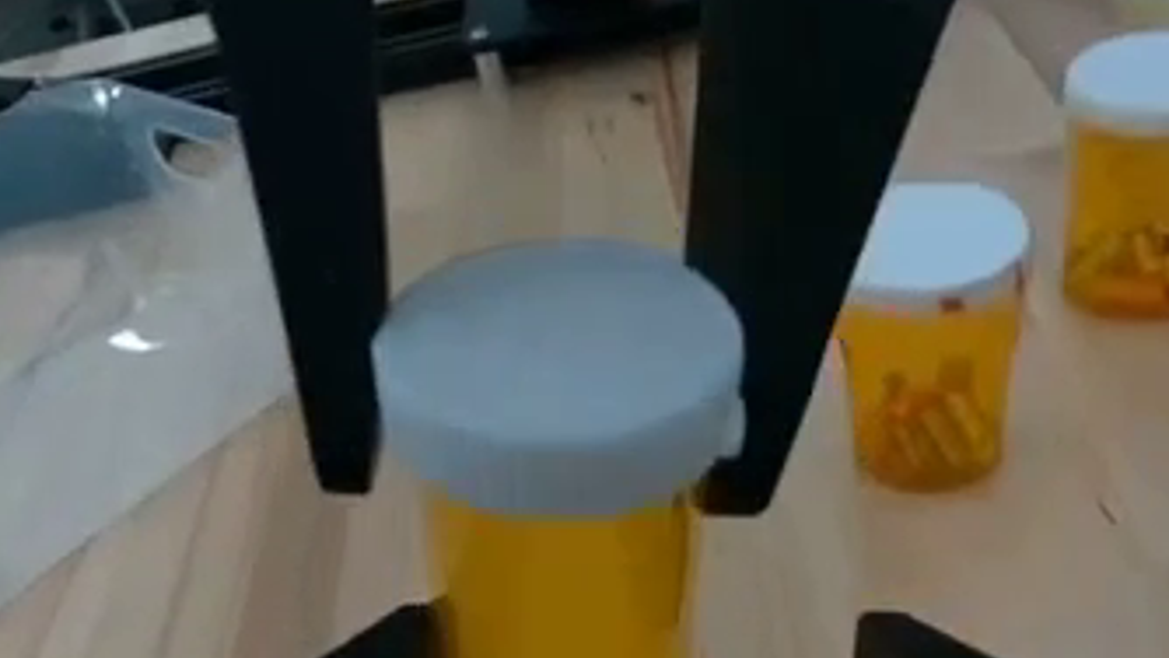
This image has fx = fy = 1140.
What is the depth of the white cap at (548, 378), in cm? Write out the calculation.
Real size ~ 2.6 cm
Edge pixels: (376, 378), (740, 378)
Size in pixels = 740 - 376 = 364 px
Depth = focal length * real size / size in pixels = 1140 * 2.6 / 364 = 8.1 cm
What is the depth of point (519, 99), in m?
0.524
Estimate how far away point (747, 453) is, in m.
0.092
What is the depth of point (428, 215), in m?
0.461
